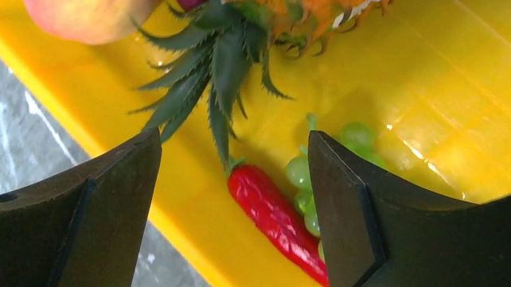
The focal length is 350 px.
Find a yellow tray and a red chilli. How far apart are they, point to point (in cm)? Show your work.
Yellow tray: at (454, 71), depth ≈ 19.2 cm
Red chilli: at (257, 195), depth ≈ 21.0 cm
Gap in the image plane ≈ 13.2 cm
Depth gap = 21.0 - 19.2 = 1.8 cm
Straight-line distance = sqrt(gap in the image plane^2 + depth gap^2) = sqrt(13.2^2 + 1.8^2) = 13.3 cm
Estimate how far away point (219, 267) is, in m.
0.187
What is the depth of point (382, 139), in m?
0.209
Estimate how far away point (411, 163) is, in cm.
20.6
